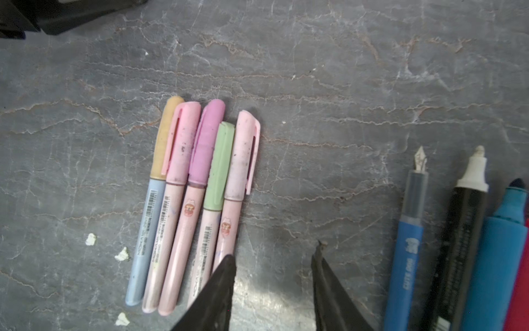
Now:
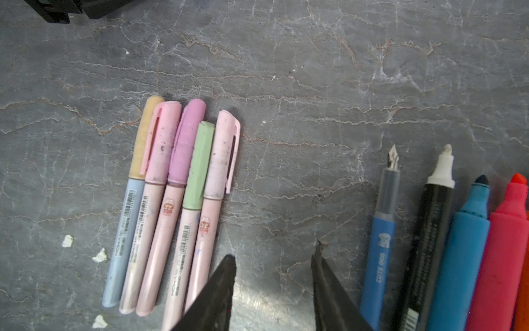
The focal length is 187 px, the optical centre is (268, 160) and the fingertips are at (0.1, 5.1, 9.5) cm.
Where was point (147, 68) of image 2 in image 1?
[166, 69]
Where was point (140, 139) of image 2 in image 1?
[161, 139]
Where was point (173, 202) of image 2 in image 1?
[194, 203]
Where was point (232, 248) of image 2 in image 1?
[252, 250]
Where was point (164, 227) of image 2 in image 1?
[185, 227]
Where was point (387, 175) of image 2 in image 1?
[414, 178]
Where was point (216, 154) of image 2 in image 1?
[237, 155]
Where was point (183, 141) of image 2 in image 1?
[203, 142]
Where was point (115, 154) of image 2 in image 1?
[136, 154]
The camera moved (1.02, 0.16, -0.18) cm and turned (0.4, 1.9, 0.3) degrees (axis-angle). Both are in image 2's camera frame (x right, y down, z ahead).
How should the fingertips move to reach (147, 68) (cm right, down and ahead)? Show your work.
In image 1: (166, 69)
Lens distortion: small
Corrected for the turn = (166, 69) rotated by (-0.4, -1.9, -0.3) degrees = (158, 69)
Disparity in x = 158 - 147 = 11 px
Pixels from centre = 158 - 268 = -110 px
Depth = (focal length · move right - pixels from centre · move ahead) / disparity = (187 · 1.02 - (-110) · (-0.18)) / 11 = (190.74 - 19.8) / 11 = 170.94 / 11 = 15.5 cm
Right of the camera ≈ -10.1 cm
Down from the camera ≈ -7.2 cm
From the fingertips = (right, down, depth) - fingertips = (-10.1, -7.2, 15.5) - (0.1, 5.1, 9.5) = (-10.2, -12.3, 6.0) cm
If I closed now, would that point be between the fingertips? no
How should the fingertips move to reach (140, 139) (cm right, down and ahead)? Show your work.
In image 1: (161, 139)
Lens distortion: small
Corrected for the turn = (161, 139) rotated by (-0.4, -1.9, -0.3) degrees = (153, 141)
Disparity in x = 153 - 140 = 13 px
Pixels from centre = 153 - 268 = -115 px
Depth = (focal length · move right - pixels from centre · move ahead) / disparity = (187 · 1.02 - (-115) · (-0.18)) / 13 = (190.74 - 20.7) / 13 = 170.04 / 13 = 13.1 cm
Right of the camera = (x - centre x) · depth / focal length = (140 - 268) · 13.1 / 187 = -9.0 cm
Down from the camera = (y - centre y) · depth / focal length = (139 - 160) · 13.1 / 187 = -1.5 cm
From the fingertips = (right, down, depth) - fingertips = (-9.0, -1.5, 13.1) - (0.1, 5.1, 9.5) = (-9.1, -6.6, 3.6) cm
If I closed now, would that point be between the fingertips? no
